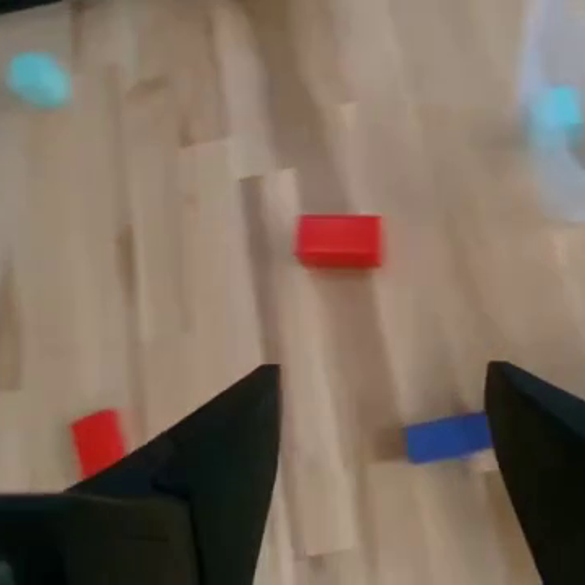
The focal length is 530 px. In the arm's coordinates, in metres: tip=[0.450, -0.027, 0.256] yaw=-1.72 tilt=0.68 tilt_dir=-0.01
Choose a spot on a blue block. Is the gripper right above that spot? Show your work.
Blue block: at (450, 437)
Spot straight below the gripper: (398, 439)
Error right in the image ~ 0.033 m
Error up in the image ~ 0.001 m
Image right, in the arm's axes = (cos(yaw), sin(yaw)) = (cos(-1.72), sin(-1.72)) = (-0.149, -0.989)
Image up, in the arm's axes = (-sin(yaw), cos(yaw)) = (0.989, -0.149)
Move = error right * image right + error up * image up = 0.033 * (-0.149, -0.989) + 0.001 * (0.989, -0.149) = (-0.004, -0.033) m
New position = tip + move = (0.450, -0.027) + (-0.004, -0.033) = (0.446, -0.060) m
Length of the move = sqrt((-0.004)**2 + (-0.033)**2) = 0.033 m
Lined up (within 0.02 m)? 0.033 >= 0.02, so no
